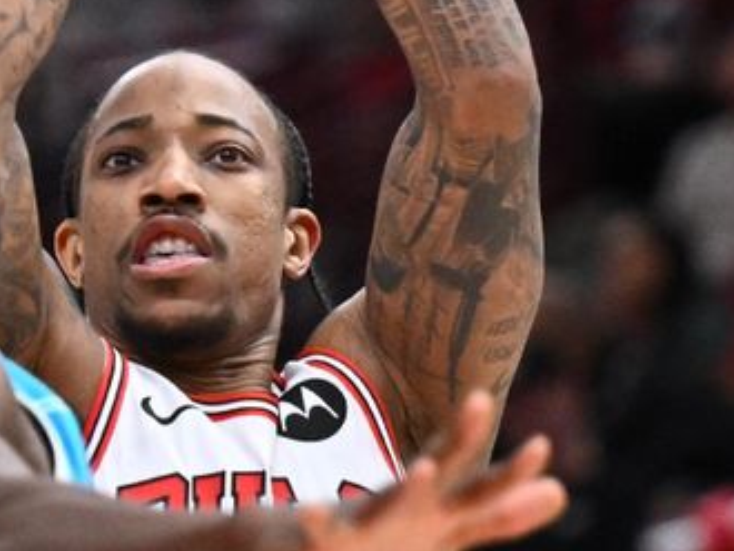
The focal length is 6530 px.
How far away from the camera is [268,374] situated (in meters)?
8.61

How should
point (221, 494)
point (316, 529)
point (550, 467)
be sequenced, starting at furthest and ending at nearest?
point (550, 467) > point (221, 494) > point (316, 529)

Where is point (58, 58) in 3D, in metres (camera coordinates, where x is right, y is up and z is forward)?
(-1.13, 0.79, 23.83)

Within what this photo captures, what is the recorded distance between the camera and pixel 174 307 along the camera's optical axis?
8420 millimetres

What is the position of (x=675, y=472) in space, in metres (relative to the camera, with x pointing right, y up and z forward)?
(0.85, -0.55, 18.13)

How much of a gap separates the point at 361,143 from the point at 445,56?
1374cm

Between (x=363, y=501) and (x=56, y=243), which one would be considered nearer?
(x=363, y=501)

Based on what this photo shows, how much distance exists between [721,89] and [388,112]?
1.59m

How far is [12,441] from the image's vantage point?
19.0 feet

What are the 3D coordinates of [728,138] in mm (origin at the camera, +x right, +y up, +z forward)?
(1123, 425, 20322)

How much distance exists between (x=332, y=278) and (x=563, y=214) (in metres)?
1.27

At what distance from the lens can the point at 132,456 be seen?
817 cm

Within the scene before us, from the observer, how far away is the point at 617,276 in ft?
64.0

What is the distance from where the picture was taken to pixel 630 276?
19.4 m

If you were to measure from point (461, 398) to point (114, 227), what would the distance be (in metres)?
0.51

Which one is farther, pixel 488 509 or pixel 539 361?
pixel 539 361

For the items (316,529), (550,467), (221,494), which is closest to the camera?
(316,529)

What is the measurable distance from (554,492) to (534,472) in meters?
0.03

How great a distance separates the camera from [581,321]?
1912 centimetres

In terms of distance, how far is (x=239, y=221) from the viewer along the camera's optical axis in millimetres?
8475

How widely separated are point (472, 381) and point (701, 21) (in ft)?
43.6

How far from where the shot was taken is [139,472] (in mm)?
8133

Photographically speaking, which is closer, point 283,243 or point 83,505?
point 83,505
